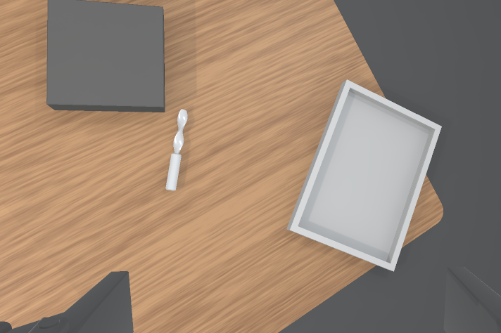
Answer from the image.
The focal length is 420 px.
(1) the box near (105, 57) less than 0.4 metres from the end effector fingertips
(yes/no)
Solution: Yes.
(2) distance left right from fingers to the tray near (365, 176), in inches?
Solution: Right by 3.5 inches.
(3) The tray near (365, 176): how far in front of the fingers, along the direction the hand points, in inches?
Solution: Approx. 12.9 inches.
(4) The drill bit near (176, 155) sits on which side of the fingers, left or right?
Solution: Left.
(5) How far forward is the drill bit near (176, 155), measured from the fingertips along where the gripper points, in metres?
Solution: Approx. 0.277 metres.
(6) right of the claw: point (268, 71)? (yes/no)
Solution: No.
